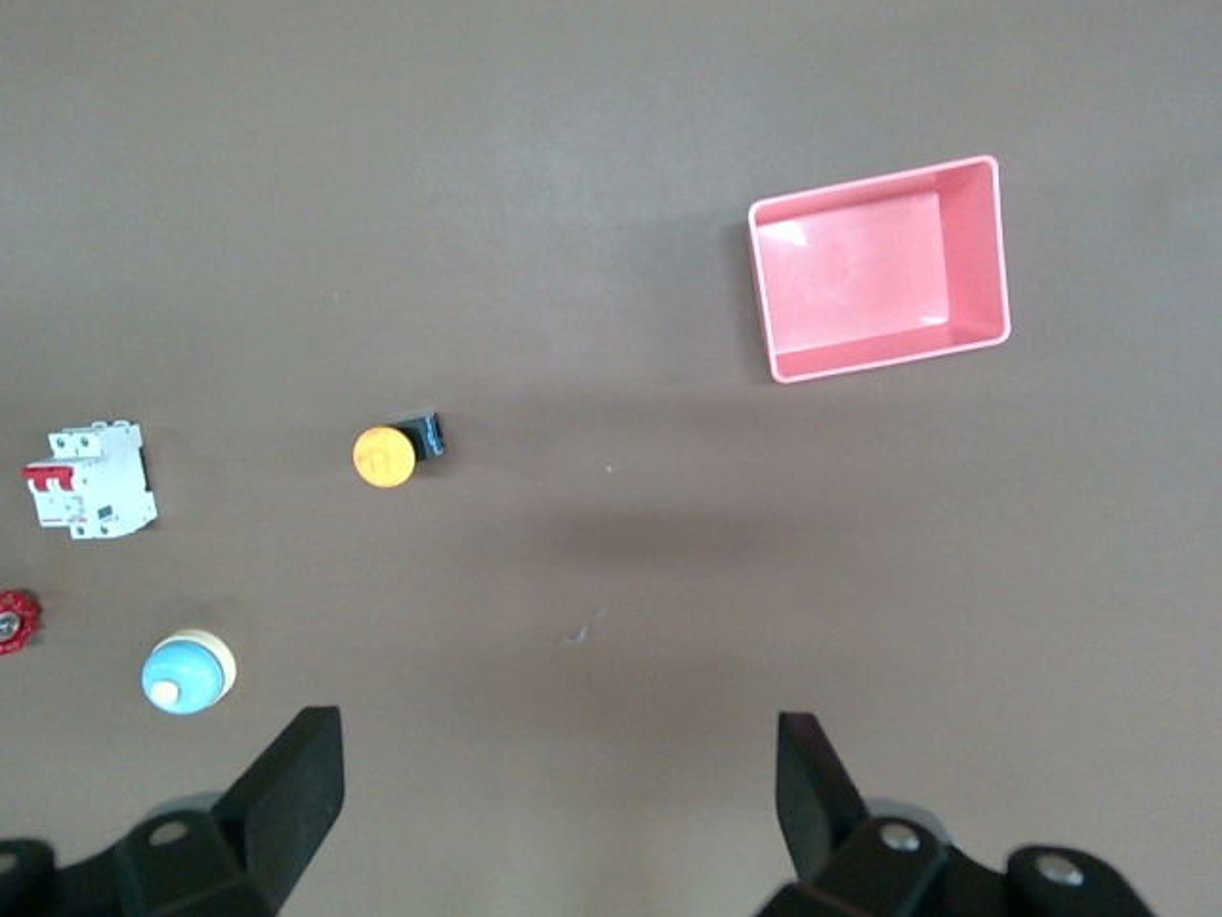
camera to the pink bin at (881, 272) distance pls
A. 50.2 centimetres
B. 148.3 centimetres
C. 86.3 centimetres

A

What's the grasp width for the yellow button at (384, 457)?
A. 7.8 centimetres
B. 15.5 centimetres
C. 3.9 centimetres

C

